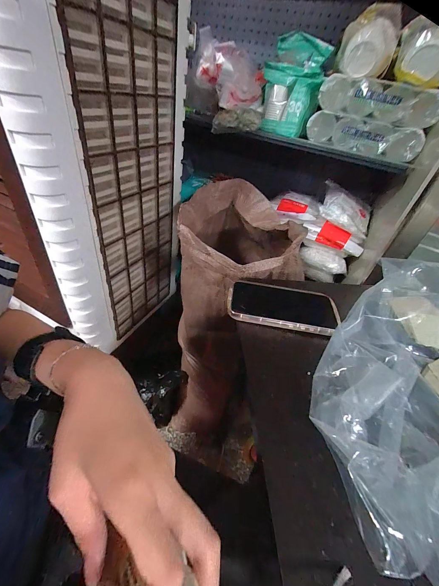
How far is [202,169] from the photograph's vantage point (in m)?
1.02

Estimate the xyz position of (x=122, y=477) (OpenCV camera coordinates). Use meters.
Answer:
(-0.055, 0.102, 0.137)

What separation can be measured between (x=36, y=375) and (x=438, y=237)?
93.6 centimetres

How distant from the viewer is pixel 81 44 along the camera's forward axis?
1.099ft

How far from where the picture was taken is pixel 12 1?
26.2 cm

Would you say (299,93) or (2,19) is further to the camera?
(299,93)

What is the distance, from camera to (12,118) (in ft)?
1.06

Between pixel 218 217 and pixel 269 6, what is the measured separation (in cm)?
61.7

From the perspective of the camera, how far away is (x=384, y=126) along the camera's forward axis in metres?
0.61

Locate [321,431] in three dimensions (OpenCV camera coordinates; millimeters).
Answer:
(97, 132, 241)

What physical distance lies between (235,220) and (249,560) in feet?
2.33

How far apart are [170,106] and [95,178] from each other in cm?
25.3

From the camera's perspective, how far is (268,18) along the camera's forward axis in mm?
750

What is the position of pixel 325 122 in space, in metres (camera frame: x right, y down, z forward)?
(0.285, -0.465, 0.653)

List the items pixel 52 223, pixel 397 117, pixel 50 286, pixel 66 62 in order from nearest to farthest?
pixel 66 62 < pixel 52 223 < pixel 50 286 < pixel 397 117

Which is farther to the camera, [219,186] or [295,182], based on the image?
[295,182]

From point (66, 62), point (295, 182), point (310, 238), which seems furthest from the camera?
point (295, 182)

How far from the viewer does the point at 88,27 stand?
33.7cm

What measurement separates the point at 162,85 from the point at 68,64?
227 millimetres

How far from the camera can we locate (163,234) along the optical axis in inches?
28.16

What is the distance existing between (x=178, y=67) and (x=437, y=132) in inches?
24.85

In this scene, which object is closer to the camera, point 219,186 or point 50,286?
point 50,286

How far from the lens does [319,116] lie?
25.40 inches
